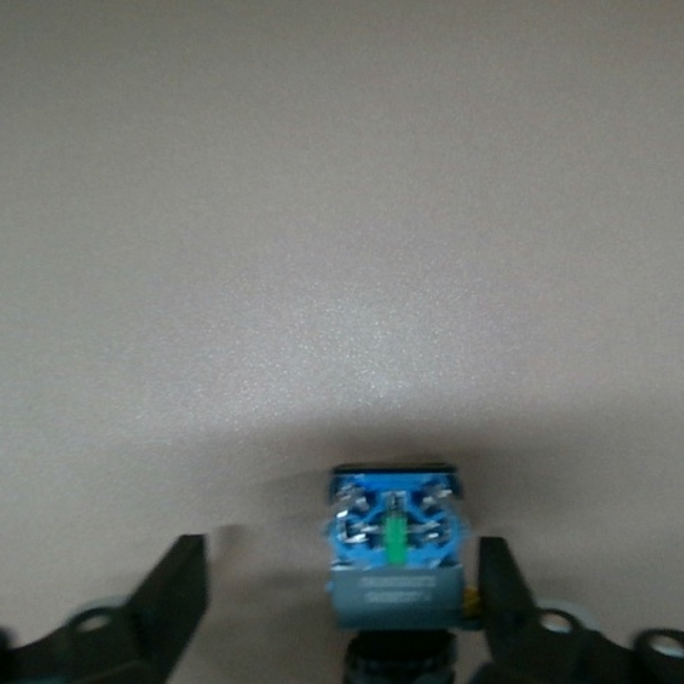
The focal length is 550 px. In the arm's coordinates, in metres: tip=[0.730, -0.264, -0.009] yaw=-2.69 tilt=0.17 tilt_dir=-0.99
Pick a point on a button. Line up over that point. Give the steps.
Button: pixel (394, 557)
Spot straight below the gripper: (341, 557)
Offset right in the image ≈ 0.016 m
Offset up in the image ≈ 0.007 m
Image right, in the arm's axes = (cos(yaw), sin(yaw)) = (cos(-2.69), sin(-2.69)) = (-0.900, -0.436)
Image up, in the arm's axes = (-sin(yaw), cos(yaw)) = (0.436, -0.900)
Move = offset right · image right + offset up · image up = 0.016 · (-0.900, -0.436) + 0.007 · (0.436, -0.900) = (-0.011, -0.013) m
Goal = tip + move = (0.730, -0.264) + (-0.011, -0.013) = (0.719, -0.277) m
Distance to move = √((-0.011)² + (-0.013)²) = 0.017 m
Lined up already (within 0.02 m)? 0.017 < 0.02, so yes
